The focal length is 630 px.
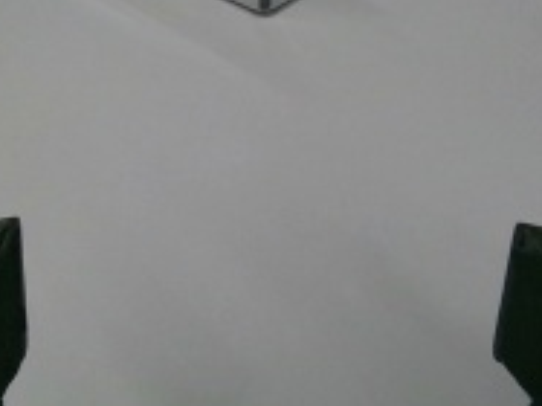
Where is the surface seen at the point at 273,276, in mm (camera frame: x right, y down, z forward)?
(0, 22, 193)

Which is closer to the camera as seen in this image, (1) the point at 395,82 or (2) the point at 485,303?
(2) the point at 485,303

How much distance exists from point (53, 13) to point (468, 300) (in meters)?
0.239

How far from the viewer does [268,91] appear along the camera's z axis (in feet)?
0.834

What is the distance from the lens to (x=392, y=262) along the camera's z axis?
0.640 feet

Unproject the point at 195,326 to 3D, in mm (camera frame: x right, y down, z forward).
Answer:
(-22, 36, 182)

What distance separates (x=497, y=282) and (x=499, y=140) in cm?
6.1

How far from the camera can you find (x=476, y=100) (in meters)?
0.244

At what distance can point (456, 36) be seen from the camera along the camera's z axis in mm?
273

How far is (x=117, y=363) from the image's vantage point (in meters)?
0.175

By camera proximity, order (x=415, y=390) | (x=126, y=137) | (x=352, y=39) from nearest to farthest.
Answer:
(x=415, y=390), (x=126, y=137), (x=352, y=39)

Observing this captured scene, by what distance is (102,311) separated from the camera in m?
0.187

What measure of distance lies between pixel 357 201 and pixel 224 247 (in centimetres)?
4.7

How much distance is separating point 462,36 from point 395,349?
0.502ft

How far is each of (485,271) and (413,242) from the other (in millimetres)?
22

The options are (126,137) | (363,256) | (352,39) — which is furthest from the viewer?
(352,39)

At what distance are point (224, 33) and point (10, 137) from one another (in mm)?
106

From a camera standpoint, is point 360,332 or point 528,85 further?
point 528,85

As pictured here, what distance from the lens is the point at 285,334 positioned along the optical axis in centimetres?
17.9

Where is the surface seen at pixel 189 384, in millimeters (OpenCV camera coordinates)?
(-22, 49, 170)

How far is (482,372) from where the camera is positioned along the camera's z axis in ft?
0.558

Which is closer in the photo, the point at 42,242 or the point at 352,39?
the point at 42,242

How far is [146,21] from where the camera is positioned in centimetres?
29.6
